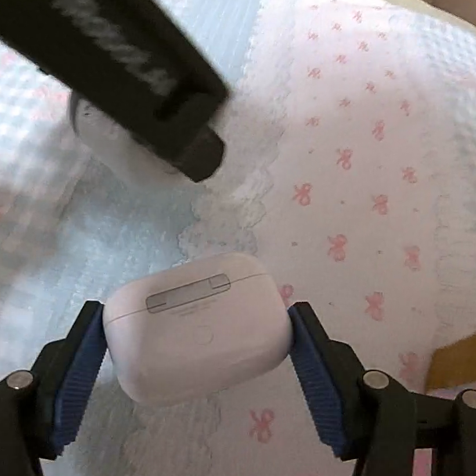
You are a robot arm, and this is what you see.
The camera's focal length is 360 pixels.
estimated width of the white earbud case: 0.06m
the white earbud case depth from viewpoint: 0.10m
